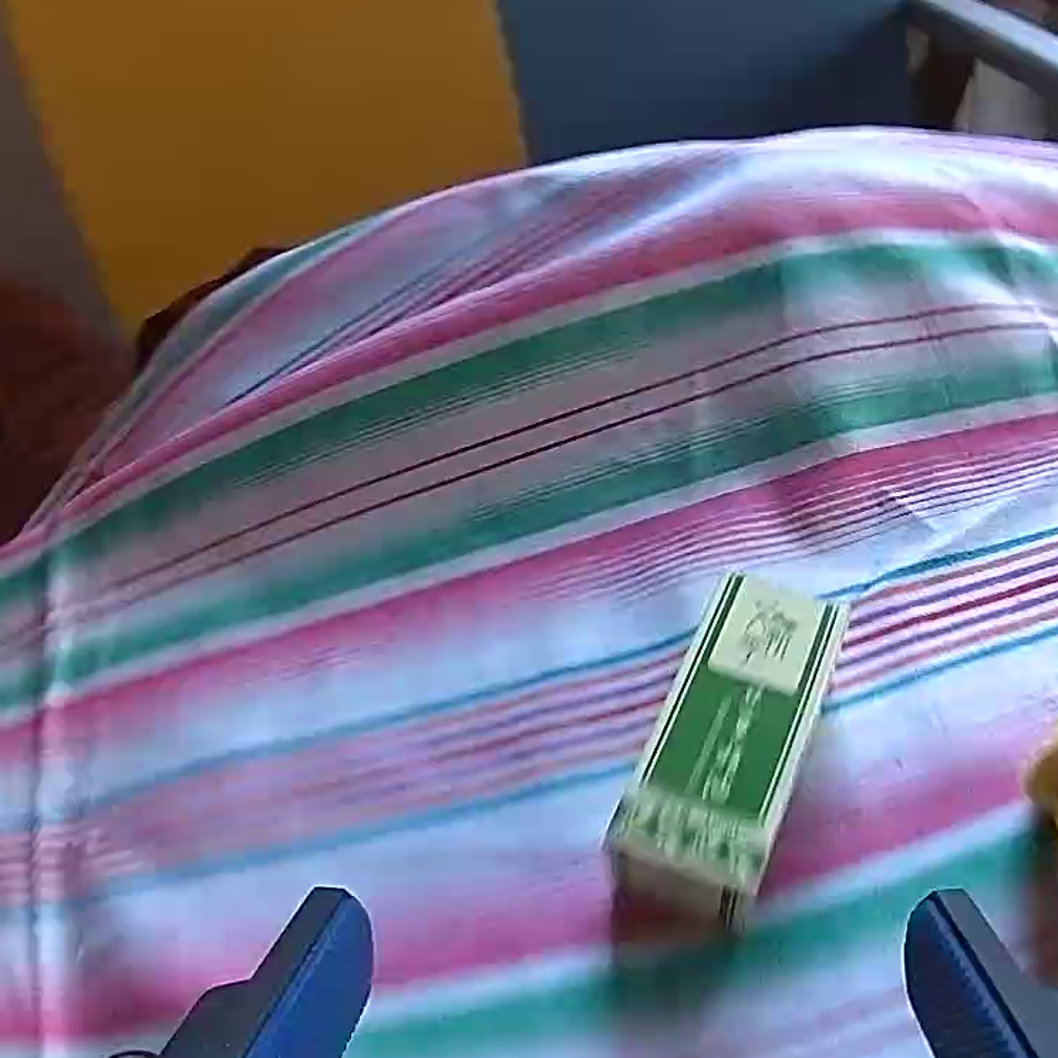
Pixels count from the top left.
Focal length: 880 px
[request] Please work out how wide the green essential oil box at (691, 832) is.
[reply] Roughly 30 millimetres.
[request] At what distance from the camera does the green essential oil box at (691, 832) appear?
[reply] Roughly 167 millimetres.
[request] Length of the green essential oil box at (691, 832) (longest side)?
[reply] Roughly 74 millimetres.
